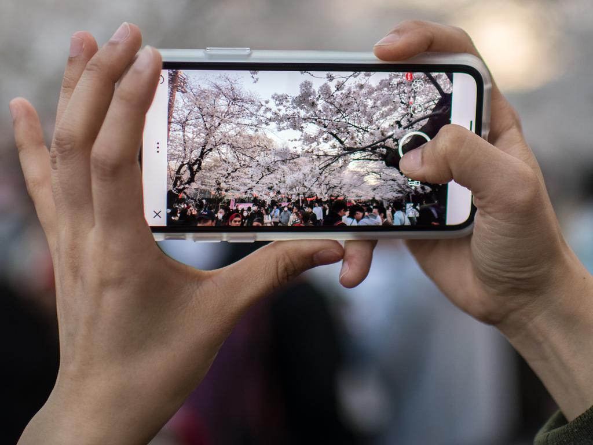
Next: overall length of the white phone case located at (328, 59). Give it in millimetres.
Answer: 144 millimetres
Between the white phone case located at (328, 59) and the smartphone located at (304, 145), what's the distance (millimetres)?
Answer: 36 millimetres
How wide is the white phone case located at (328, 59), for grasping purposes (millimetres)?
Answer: 75 millimetres
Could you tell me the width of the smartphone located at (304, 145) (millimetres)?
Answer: 76 millimetres
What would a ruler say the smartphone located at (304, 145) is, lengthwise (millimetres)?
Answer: 141 millimetres
